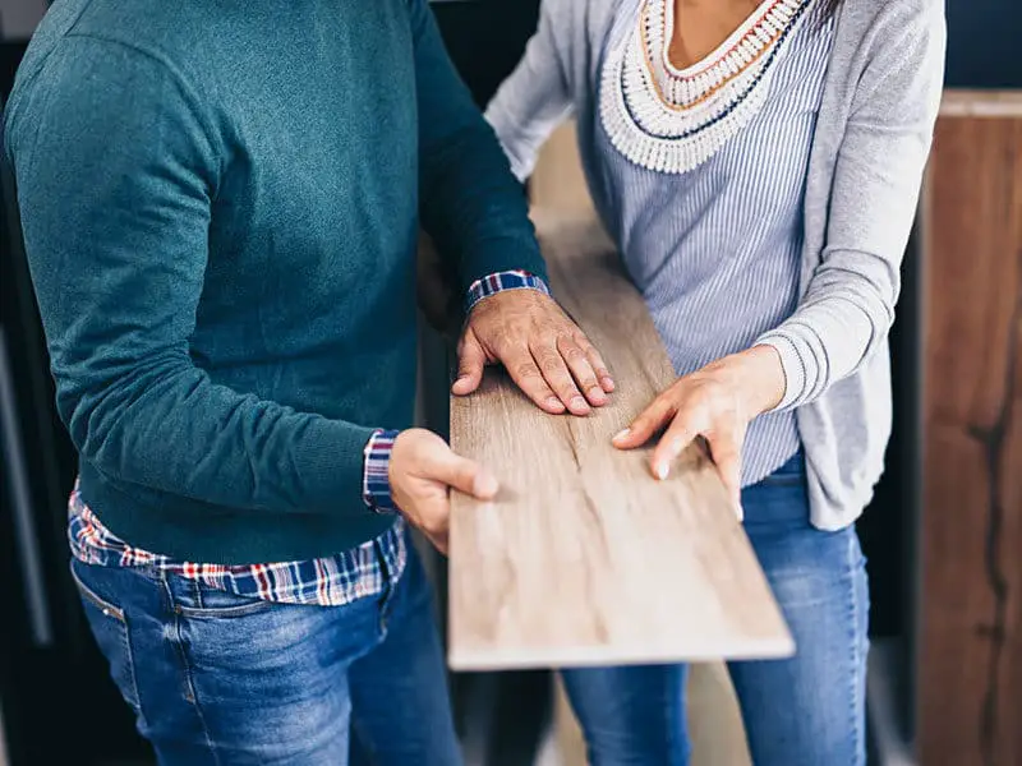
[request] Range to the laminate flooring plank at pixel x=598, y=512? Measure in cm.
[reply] 134.4
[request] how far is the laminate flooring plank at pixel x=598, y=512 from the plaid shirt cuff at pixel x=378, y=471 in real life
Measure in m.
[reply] 0.195
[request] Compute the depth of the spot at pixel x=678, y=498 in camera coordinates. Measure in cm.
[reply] 136.3
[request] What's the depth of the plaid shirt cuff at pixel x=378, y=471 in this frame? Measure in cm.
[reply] 142.8
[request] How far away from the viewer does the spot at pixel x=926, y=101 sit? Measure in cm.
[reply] 156.7
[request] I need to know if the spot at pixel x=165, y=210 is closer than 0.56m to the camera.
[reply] No
